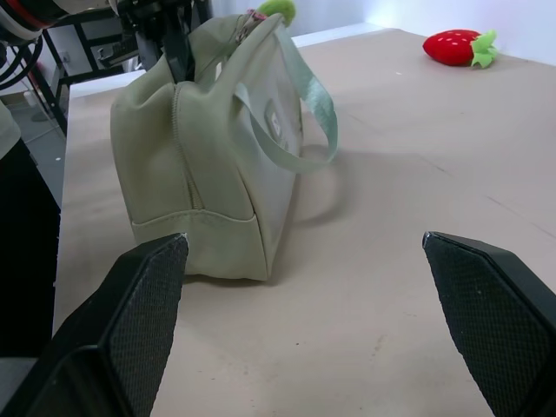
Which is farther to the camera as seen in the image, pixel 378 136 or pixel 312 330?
pixel 378 136

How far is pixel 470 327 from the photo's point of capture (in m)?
0.08

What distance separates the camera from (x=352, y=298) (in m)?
0.24

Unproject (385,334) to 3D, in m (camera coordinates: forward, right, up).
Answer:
(0.216, 0.070, -0.080)

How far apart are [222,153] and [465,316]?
0.16m

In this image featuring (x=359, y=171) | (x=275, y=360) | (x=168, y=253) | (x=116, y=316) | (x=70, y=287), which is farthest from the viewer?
(x=359, y=171)

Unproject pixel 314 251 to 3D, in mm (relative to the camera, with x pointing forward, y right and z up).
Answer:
(280, 34, -35)

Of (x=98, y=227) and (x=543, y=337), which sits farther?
(x=98, y=227)

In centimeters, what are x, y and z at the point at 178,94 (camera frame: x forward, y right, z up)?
(19.7, -5.4, 6.6)

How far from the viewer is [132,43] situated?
0.29m

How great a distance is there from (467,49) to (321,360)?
586 mm

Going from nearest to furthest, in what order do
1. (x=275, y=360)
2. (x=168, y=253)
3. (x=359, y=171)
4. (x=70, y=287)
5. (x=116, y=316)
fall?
(x=116, y=316)
(x=168, y=253)
(x=275, y=360)
(x=70, y=287)
(x=359, y=171)

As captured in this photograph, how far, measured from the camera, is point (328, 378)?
0.20 metres

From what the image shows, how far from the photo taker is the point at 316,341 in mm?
219

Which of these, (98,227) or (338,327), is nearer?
(338,327)

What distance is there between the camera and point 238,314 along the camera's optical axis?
240mm

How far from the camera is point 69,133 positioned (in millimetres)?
532

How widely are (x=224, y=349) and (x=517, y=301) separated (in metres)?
0.19

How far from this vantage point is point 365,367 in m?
0.20

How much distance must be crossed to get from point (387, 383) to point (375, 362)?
0.53 inches

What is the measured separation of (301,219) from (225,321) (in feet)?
0.39

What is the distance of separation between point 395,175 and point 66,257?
0.32m

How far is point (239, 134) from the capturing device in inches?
8.37
